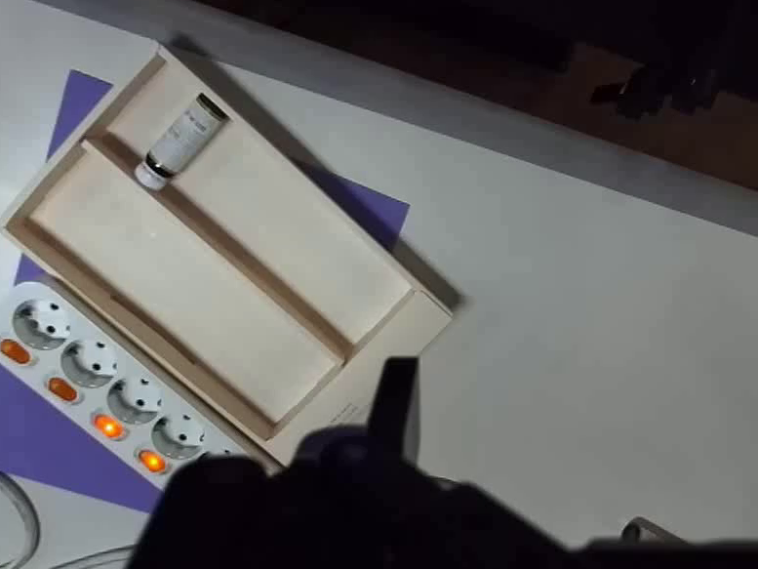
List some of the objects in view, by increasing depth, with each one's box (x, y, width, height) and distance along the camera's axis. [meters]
small white tube: [135, 94, 93, 97], 0.509 m
wooden tray: [1, 48, 450, 414], 0.549 m

